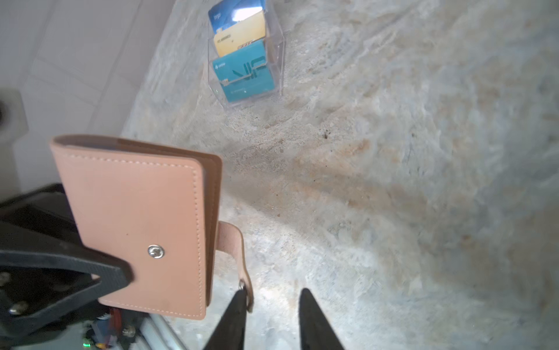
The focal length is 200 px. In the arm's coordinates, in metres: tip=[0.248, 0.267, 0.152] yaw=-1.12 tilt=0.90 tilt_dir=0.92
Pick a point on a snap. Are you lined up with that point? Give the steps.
Snap: at (156, 251)
Where the gripper would land if it went straight down: (330, 275)
Gap right in the image ≈ -0.059 m
Gap up in the image ≈ 0.022 m
Image right, in the arm's axes = (cos(yaw), sin(yaw)) = (cos(-1.12), sin(-1.12)) = (0.436, -0.900)
Image up, in the arm's axes = (-sin(yaw), cos(yaw)) = (0.900, 0.436)
Move = gap right * image right + gap up * image up = -0.059 * (0.436, -0.900) + 0.022 * (0.900, 0.436) = (-0.006, 0.063) m
New position = tip + move = (0.248, 0.267) + (-0.006, 0.063) = (0.242, 0.330) m
Distance to move = sqrt((-0.006)^2 + 0.063^2) = 0.063 m
Lined up (within 0.02 m)? 0.063 >= 0.02, so no
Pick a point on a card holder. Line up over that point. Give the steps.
Card holder: at (136, 224)
Where the gripper would land if it went straight down: (330, 275)
Gap right in the image ≈ -0.061 m
Gap up in the image ≈ 0.035 m
Image right, in the arm's axes = (cos(yaw), sin(yaw)) = (cos(-1.12), sin(-1.12)) = (0.436, -0.900)
Image up, in the arm's axes = (-sin(yaw), cos(yaw)) = (0.900, 0.436)
Move = gap right * image right + gap up * image up = -0.061 * (0.436, -0.900) + 0.035 * (0.900, 0.436) = (0.005, 0.070) m
New position = tip + move = (0.248, 0.267) + (0.005, 0.070) = (0.253, 0.337) m
Distance to move = sqrt(0.005^2 + 0.070^2) = 0.070 m
Already lined up (within 0.02 m)? 0.070 >= 0.02, so no
